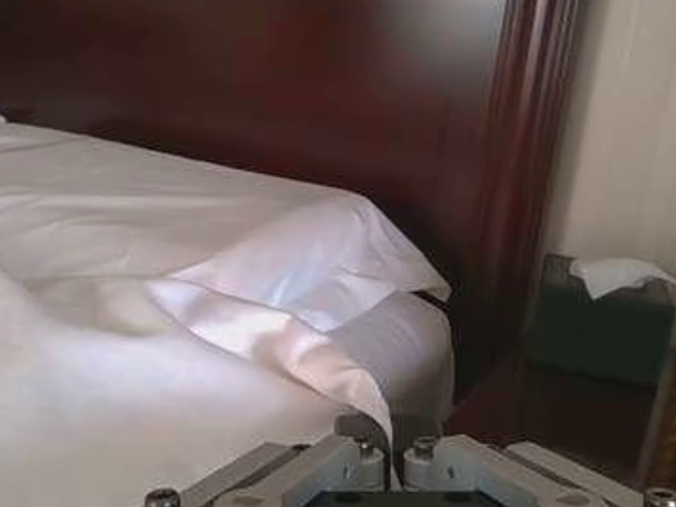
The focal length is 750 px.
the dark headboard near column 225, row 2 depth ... 107.6 centimeters
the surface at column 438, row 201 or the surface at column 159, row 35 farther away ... the surface at column 159, row 35
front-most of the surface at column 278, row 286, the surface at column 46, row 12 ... the surface at column 278, row 286
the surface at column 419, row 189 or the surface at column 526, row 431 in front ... the surface at column 526, row 431
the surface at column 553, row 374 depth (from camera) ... 69.4 centimeters
